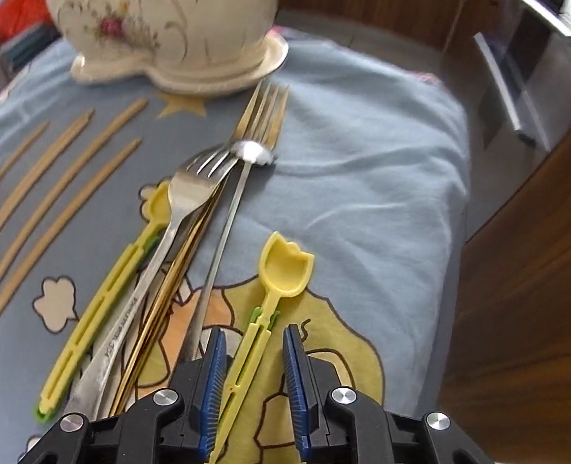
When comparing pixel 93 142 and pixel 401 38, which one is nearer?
pixel 93 142

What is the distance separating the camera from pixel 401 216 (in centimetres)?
15.7

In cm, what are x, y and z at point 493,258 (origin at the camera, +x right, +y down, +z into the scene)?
(38.0, 3.8, 48.0)

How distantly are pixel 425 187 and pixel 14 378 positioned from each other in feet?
0.805

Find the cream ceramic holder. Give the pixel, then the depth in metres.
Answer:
(165, 2), 0.123 metres

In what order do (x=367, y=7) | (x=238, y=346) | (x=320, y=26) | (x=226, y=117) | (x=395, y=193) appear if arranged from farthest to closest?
(x=320, y=26), (x=367, y=7), (x=226, y=117), (x=395, y=193), (x=238, y=346)

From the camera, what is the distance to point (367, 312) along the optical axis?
0.429ft

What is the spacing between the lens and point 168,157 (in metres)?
0.172

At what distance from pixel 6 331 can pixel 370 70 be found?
296mm

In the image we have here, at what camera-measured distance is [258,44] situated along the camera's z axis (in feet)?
0.577

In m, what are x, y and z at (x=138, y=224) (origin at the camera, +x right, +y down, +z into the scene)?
(-0.075, -0.005, 0.148)

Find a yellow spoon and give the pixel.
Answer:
(287, 267)

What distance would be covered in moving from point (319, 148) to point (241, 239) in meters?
0.073

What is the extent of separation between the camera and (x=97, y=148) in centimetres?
17.2

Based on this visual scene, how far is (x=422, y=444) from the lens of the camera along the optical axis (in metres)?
0.056

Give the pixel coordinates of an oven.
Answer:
(551, 53)

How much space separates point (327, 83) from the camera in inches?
8.30

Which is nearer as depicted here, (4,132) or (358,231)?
(358,231)

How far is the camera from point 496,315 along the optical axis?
16.10 inches

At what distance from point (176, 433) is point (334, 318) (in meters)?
0.083

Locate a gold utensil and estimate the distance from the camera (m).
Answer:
(165, 292), 0.128 m
